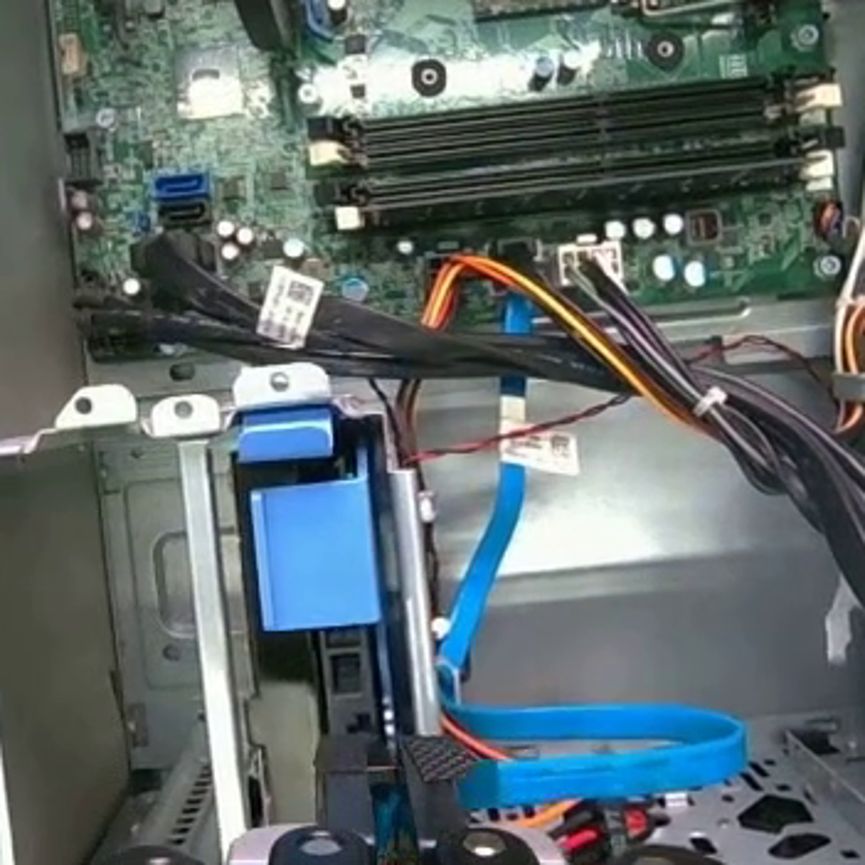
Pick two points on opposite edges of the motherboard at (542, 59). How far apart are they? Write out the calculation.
True size: about 24.5 cm
Endpoints: (57, 59), (826, 59)
Size in the image = 826 - 57 = 769 px
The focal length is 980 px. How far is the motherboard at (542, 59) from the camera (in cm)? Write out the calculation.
Distance = focal length * true size / size in the image = 980 * 24.5 / 769 = 31.2 cm
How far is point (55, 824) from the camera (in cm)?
24.5
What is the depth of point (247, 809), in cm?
18.4
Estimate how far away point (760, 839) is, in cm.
26.8
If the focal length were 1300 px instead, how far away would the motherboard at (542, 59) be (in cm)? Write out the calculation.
Distance = focal length * true size / size in the image = 1300 * 24.5 / 769 = 41.4 cm
